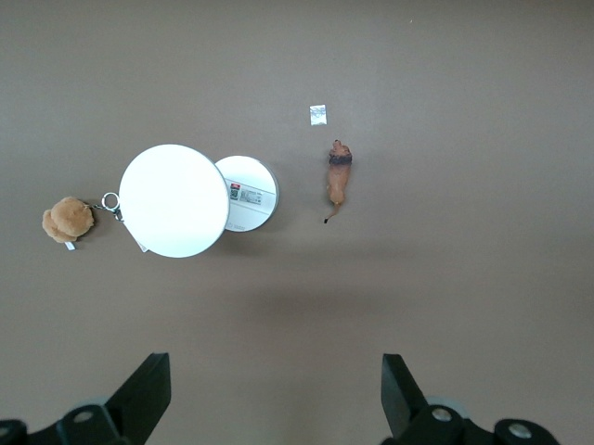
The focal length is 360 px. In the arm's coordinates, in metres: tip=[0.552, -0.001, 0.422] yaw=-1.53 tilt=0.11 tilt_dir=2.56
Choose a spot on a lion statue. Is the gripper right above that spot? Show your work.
Lion statue: at (340, 180)
Where the gripper would land: (309, 218)
Offset right in the picture ≈ 0.047 m
Offset up in the picture ≈ 0.064 m
Picture right, in the arm's axes = (cos(yaw), sin(yaw)) = (cos(-1.53), sin(-1.53)) = (0.041, -0.999)
Picture up, in the arm's axes = (-sin(yaw), cos(yaw)) = (0.999, 0.041)
Move = offset right * picture right + offset up * picture up = 0.047 * (0.041, -0.999) + 0.064 * (0.999, 0.041) = (0.066, -0.044) m
Target = tip + move = (0.552, -0.001) + (0.066, -0.044) = (0.618, -0.045) m
Distance to move = sqrt(0.066^2 + (-0.044)^2) = 0.079 m
Lined up (within 0.02 m)? 0.079 >= 0.02, so no
